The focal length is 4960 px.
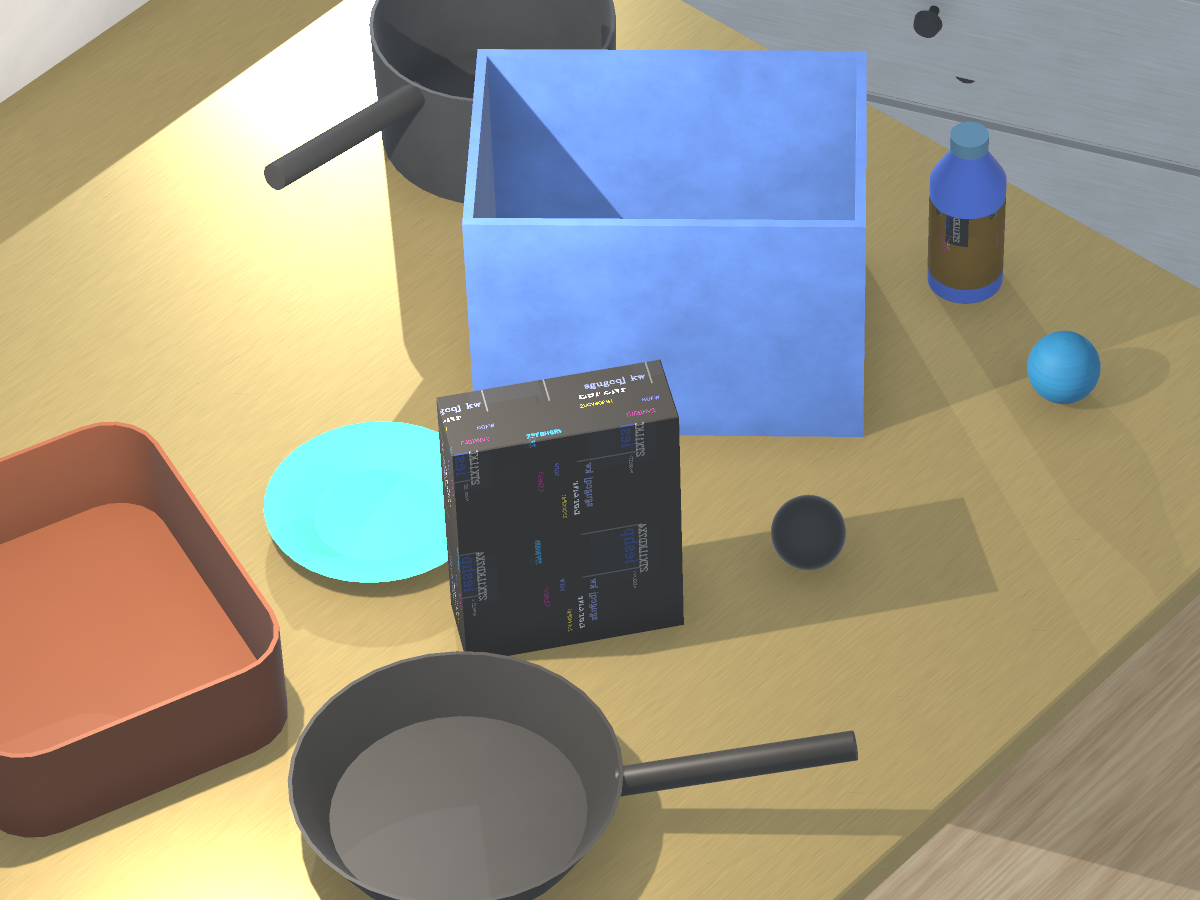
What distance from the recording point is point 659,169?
3.901m

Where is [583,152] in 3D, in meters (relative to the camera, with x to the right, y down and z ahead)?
(-0.013, -0.233, 3.891)

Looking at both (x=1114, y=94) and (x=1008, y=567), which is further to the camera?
(x=1114, y=94)

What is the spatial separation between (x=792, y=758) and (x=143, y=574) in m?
0.547

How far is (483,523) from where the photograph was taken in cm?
357.4

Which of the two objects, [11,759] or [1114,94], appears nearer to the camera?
[11,759]

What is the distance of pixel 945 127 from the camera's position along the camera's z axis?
4.968m

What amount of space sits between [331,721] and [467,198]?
16.28 inches

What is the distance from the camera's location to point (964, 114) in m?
5.194

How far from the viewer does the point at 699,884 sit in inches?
138.57

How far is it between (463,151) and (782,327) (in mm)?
374

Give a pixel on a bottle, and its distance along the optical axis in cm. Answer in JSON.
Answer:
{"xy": [966, 219], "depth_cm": 386.8}

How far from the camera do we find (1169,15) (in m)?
4.582

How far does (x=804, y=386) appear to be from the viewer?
12.449 ft

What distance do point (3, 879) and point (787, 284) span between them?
0.734 meters

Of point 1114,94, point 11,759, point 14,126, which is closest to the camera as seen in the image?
point 11,759

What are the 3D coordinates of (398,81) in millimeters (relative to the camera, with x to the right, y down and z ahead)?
(-161, -295, 3975)

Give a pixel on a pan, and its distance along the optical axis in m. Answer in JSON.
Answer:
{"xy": [483, 777], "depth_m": 3.591}

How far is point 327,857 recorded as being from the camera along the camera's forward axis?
349.7 cm
